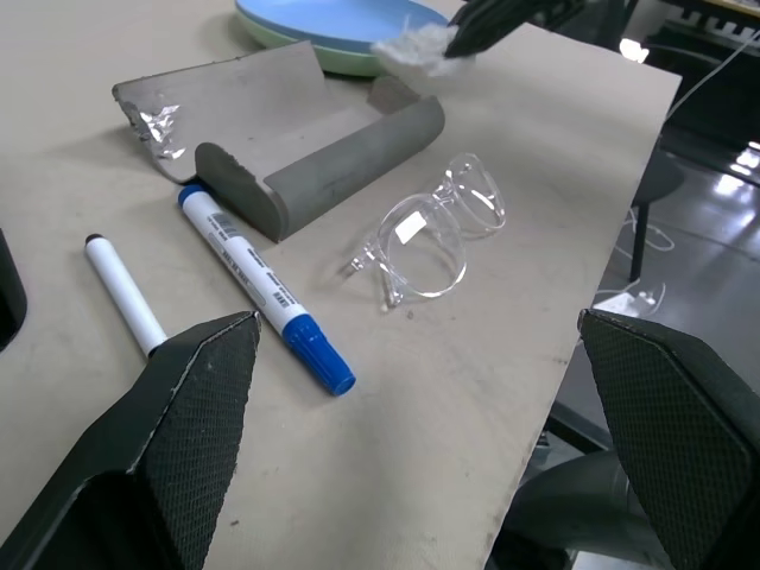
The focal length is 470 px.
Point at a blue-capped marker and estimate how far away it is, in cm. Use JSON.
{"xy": [273, 297], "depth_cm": 14.7}
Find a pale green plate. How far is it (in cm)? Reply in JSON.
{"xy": [334, 59], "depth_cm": 28.5}
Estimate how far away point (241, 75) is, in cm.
22.4
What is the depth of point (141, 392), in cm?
6.5
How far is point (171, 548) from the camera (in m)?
0.060
